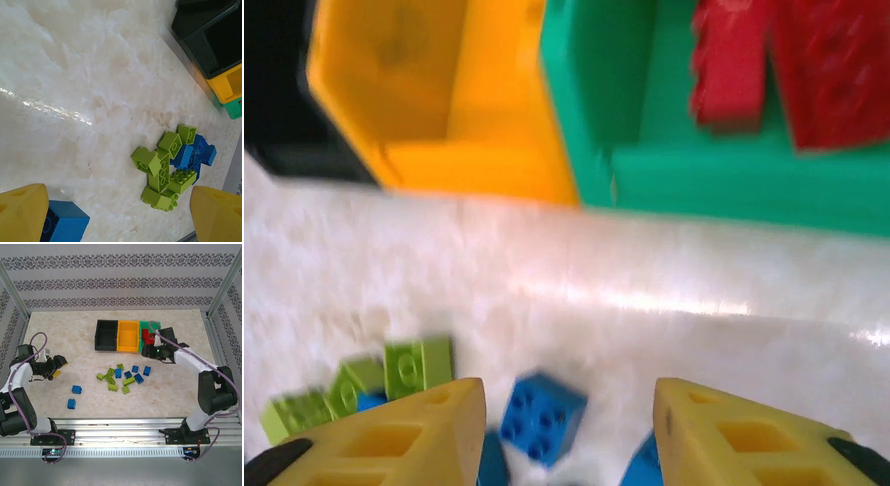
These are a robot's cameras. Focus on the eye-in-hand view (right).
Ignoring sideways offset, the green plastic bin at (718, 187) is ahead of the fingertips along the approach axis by 0.06 m.
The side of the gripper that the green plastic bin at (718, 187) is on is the right.
